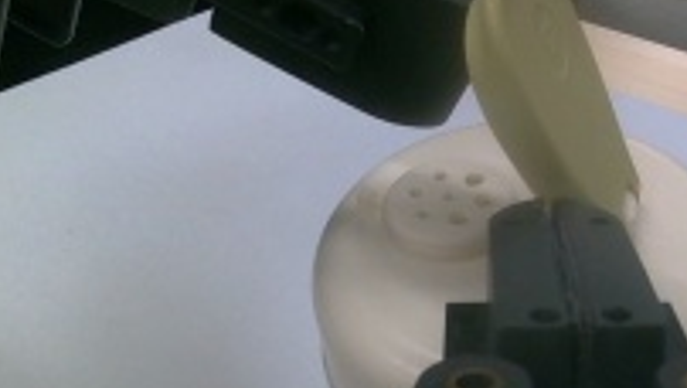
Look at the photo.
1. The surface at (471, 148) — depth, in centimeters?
Estimated at 13.5 cm.
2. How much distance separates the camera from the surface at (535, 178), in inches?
Estimated at 4.0 in.
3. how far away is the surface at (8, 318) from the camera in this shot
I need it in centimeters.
The surface at (8, 318) sits about 30.8 cm away.
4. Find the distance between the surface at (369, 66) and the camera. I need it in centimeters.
It's roughly 11.4 cm from the lens.
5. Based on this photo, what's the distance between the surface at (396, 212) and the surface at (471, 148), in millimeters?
27 mm
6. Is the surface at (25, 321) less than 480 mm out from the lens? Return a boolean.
true
